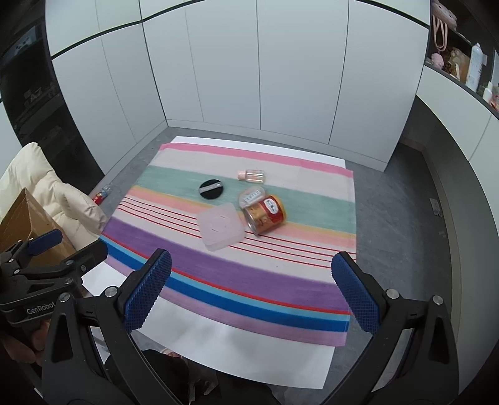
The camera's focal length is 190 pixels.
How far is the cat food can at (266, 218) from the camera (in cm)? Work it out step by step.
True span ≈ 5.3 cm
Endpoints: (258, 202), (272, 228)
Apparent span = √((272 - 258)² + (228 - 202)²) = 30 px
Distance = focal length × true span / apparent span = 190 × 5.3 / 30 = 33.6 cm
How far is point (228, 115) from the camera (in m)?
1.274
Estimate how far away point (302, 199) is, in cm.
40.9
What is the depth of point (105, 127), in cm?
97.3
